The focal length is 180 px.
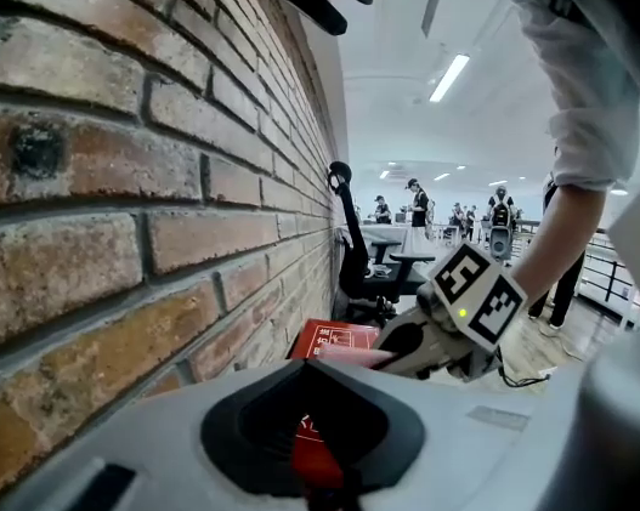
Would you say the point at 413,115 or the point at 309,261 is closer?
the point at 309,261

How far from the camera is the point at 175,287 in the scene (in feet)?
0.39

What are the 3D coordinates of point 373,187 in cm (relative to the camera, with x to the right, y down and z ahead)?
(137.7, -174.1, 455.0)

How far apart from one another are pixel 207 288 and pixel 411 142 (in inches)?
186.64

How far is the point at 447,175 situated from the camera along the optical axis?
426.6 cm

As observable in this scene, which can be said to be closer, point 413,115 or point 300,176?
point 300,176

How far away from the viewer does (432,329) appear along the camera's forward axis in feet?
0.59

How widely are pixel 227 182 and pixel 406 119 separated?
175.14 inches

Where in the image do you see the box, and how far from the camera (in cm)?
[328,338], 40.6 cm

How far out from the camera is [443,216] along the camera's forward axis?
16.270 feet

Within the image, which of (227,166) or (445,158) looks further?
(445,158)

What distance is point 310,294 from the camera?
2.020 ft

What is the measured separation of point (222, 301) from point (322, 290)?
73.4 centimetres

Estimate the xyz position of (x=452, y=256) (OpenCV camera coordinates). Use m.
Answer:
(0.147, -0.001, 0.183)

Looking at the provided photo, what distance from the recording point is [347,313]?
1583 mm

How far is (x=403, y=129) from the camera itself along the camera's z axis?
10.996 feet

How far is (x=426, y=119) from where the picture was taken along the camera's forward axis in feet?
10.07

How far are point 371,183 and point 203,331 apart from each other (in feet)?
16.47
